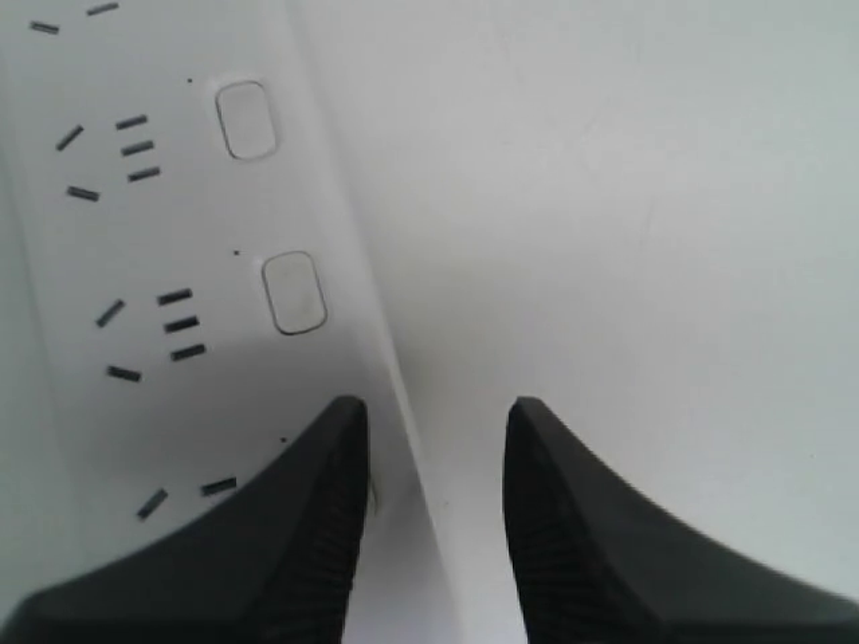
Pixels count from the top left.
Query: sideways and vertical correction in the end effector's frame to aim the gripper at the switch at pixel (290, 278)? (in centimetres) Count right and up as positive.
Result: -3.2, 2.4
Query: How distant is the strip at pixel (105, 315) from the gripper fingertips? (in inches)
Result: 3.2
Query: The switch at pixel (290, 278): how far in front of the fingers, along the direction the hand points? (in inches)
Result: 1.6
